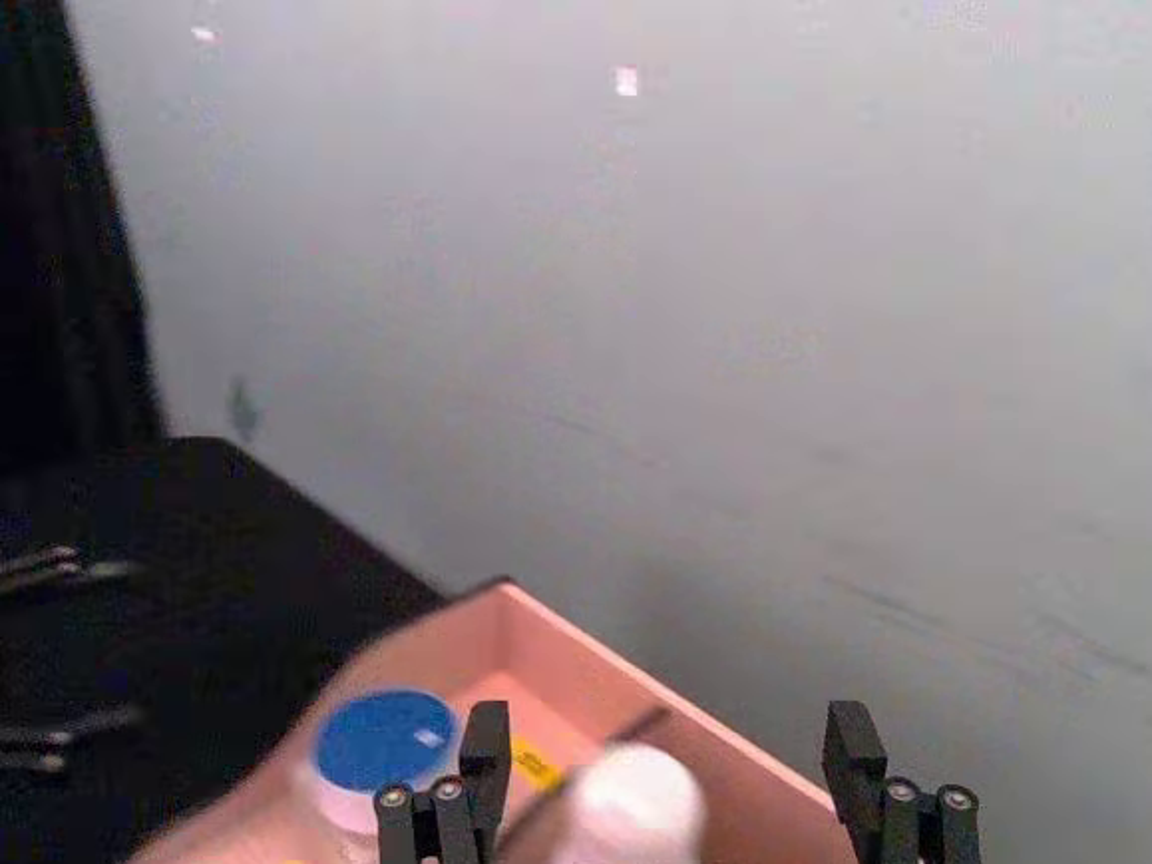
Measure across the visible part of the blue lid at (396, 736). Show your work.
Actual span ≈ 4.9 cm
Opposite edges: (315, 756), (455, 723)
Span in the image = √((455 - 315)² + (756 - 723)²) = 144 px
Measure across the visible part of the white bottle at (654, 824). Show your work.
Actual span ≈ 3.6 cm
Opposite edges: (568, 824), (703, 824)
Span in the image = 703 - 568 = 135 px
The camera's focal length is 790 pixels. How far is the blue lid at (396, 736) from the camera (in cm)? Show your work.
Distance = focal length × actual span / span in the image = 790 × 4.9 / 144 = 26.9 cm
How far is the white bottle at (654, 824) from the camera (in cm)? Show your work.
Distance = focal length × actual span / span in the image = 790 × 3.6 / 135 = 21.1 cm
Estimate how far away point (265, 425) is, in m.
0.742
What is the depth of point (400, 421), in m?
0.576
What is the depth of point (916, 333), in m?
0.304
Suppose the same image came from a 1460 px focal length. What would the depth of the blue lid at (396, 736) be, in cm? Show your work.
Distance = focal length × actual span / span in the image = 1460 × 4.9 / 144 = 49.7 cm
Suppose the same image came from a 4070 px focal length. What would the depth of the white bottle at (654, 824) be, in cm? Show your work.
Distance = focal length × actual span / span in the image = 4070 × 3.6 / 135 = 108.5 cm
